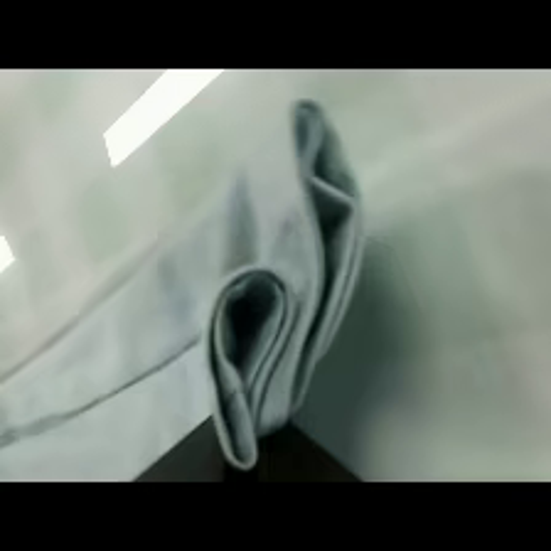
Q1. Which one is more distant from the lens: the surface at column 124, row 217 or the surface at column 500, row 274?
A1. surface at column 124, row 217

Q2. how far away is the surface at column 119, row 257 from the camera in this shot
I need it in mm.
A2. 269

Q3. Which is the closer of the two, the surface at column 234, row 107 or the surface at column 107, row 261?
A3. surface at column 234, row 107

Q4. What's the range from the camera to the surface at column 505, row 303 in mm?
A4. 147

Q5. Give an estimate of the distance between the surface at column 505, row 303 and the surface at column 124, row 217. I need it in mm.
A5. 171

